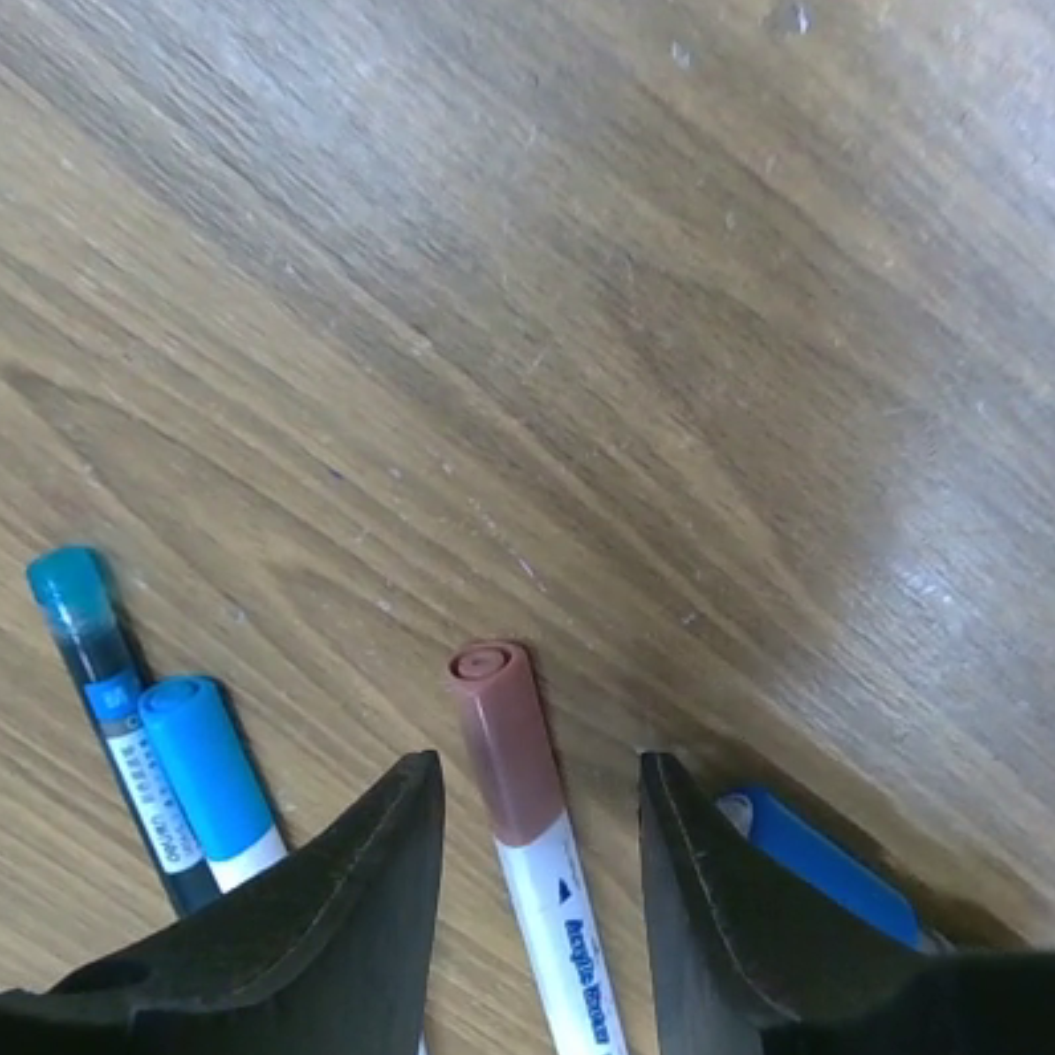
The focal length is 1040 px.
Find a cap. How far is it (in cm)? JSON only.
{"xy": [504, 727], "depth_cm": 15.1}
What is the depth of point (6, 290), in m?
0.14
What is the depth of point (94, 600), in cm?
15.8
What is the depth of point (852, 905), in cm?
14.6
